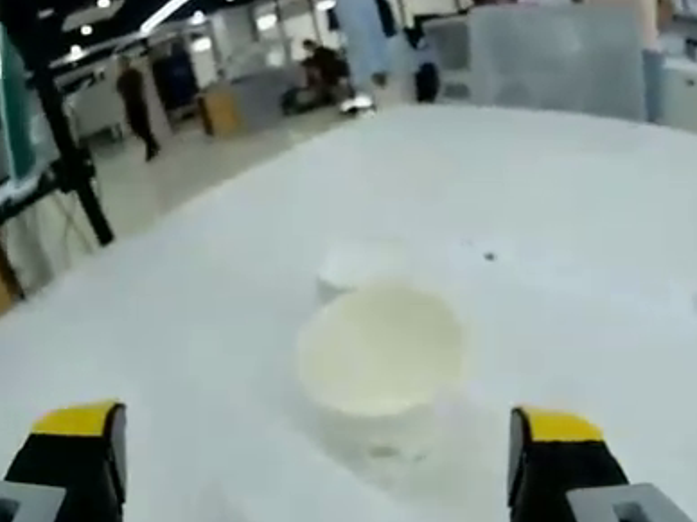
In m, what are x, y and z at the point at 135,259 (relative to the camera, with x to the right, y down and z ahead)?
(-0.285, 0.000, 0.458)

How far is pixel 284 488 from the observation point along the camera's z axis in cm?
17.9

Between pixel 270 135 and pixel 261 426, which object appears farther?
pixel 270 135

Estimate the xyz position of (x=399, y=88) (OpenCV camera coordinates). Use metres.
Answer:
(0.305, -0.967, 1.992)

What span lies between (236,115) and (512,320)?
16.661ft

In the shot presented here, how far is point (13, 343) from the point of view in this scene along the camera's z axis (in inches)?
12.84

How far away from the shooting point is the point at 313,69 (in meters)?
4.862

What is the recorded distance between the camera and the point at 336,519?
16.0 centimetres

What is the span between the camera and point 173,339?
303 mm

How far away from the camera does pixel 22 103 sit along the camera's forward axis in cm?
37.5

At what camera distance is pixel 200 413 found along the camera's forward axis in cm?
23.1

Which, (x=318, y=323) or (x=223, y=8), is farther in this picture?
(x=223, y=8)

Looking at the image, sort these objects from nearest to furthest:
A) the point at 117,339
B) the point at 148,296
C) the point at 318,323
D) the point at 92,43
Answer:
the point at 318,323 → the point at 117,339 → the point at 148,296 → the point at 92,43

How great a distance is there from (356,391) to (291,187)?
0.463 meters

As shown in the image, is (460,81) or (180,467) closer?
(180,467)

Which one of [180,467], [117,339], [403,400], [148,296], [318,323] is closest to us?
[403,400]

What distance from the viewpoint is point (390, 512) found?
0.160m

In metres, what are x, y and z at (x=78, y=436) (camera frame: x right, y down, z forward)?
(-0.068, 0.047, 0.072)

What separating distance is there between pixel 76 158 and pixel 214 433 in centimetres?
58.4

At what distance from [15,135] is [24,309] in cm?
25.1

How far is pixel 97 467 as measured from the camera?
0.212 feet

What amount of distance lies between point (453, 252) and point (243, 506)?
271mm

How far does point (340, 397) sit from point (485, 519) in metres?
0.102
